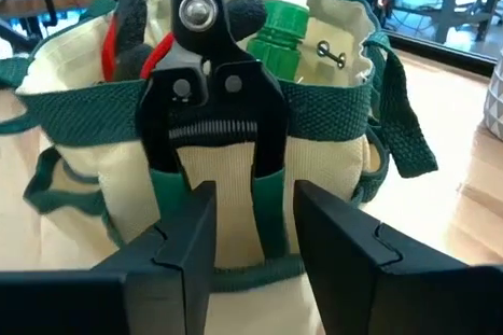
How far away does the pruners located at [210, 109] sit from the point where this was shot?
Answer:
106 mm.
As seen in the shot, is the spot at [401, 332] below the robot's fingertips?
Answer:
Yes.
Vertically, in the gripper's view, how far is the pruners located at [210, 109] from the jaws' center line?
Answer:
Up by 27 mm.
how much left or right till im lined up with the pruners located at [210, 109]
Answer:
Left by 16 mm.
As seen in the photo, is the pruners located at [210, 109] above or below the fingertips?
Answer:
Above.
